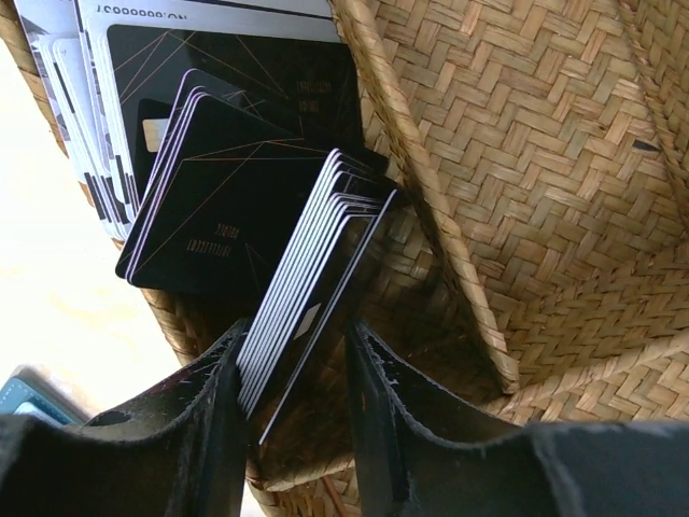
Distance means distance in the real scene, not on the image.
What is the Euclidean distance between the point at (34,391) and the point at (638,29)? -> Roughly 275 millimetres.
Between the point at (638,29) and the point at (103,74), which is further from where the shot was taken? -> The point at (638,29).
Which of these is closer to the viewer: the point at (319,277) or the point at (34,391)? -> The point at (319,277).
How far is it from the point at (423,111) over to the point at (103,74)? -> Roughly 107 millimetres.
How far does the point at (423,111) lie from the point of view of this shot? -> Roughly 172 millimetres.
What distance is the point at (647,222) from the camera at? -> Roughly 179 millimetres.
